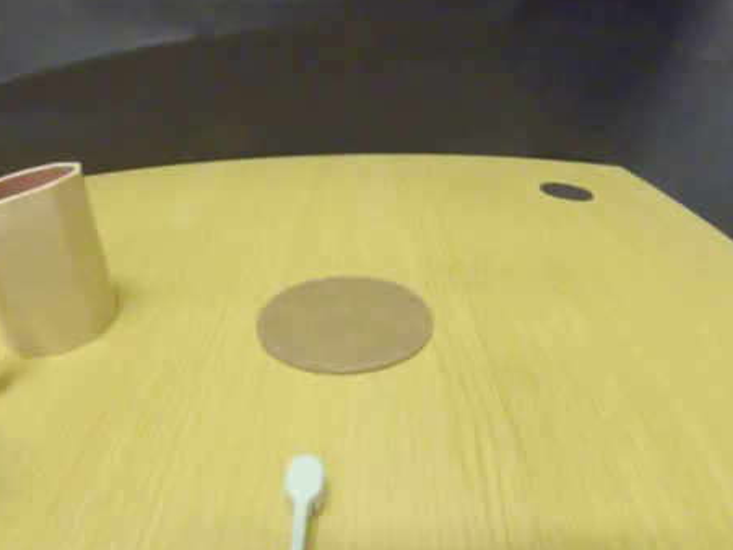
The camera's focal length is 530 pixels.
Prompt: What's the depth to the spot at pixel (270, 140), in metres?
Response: About 0.624 m

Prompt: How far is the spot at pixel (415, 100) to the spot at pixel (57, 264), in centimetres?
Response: About 48.0 cm

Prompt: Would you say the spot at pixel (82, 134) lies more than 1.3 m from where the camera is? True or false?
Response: False

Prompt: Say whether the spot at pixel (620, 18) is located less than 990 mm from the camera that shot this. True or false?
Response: True

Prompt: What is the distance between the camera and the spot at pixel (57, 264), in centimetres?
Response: About 23.6 cm

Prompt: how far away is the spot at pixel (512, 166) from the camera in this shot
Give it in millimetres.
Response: About 596 mm

